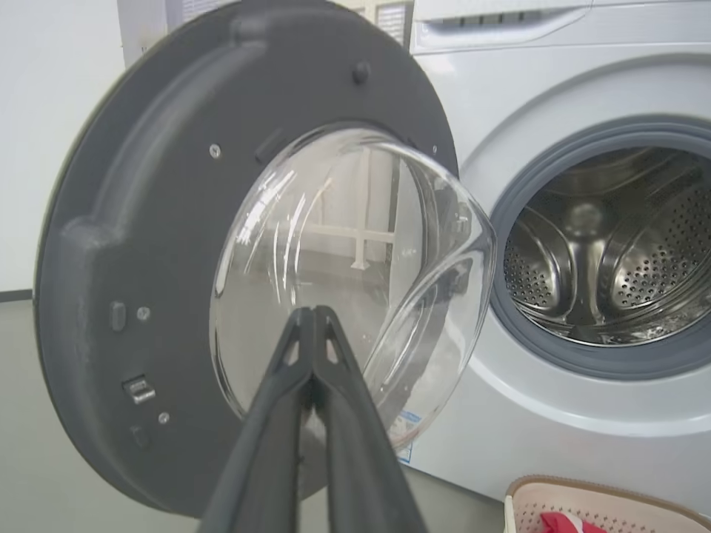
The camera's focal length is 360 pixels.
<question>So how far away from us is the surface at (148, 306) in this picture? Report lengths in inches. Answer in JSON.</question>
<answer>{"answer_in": 7}</answer>
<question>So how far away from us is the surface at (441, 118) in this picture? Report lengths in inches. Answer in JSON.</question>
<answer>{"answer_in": 15}</answer>
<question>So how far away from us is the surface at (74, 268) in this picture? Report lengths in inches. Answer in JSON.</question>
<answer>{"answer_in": 6}</answer>
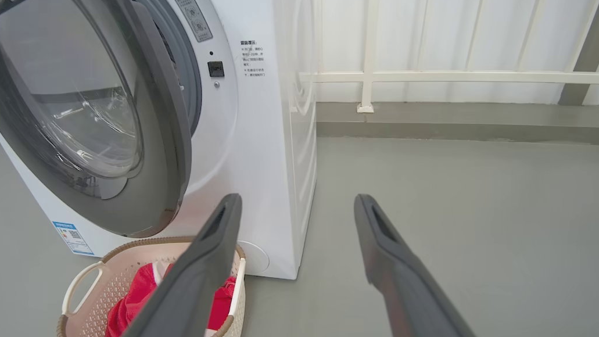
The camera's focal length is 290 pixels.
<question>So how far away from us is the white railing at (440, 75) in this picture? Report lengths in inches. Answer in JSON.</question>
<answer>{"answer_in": 44}</answer>
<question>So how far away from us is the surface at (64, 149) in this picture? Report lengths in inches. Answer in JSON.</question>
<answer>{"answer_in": 18}</answer>
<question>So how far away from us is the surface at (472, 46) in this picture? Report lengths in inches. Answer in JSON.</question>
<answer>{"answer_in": 41}</answer>
